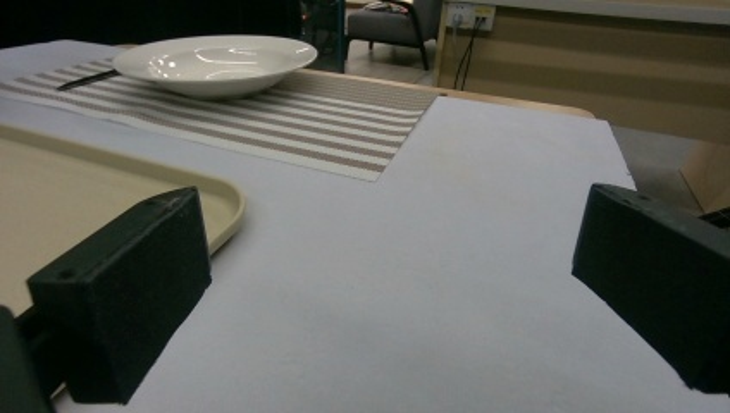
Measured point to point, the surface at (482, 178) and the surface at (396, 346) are 16.0 cm apart.
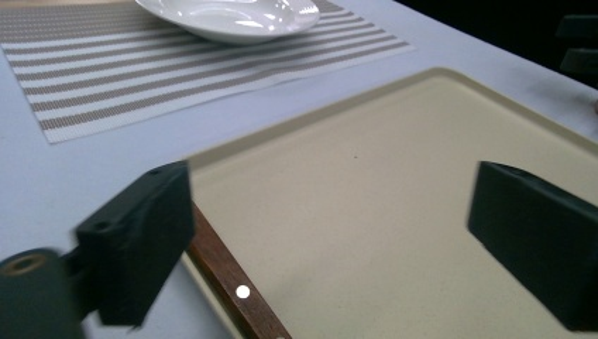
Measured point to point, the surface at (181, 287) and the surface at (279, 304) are 4.8 cm apart.
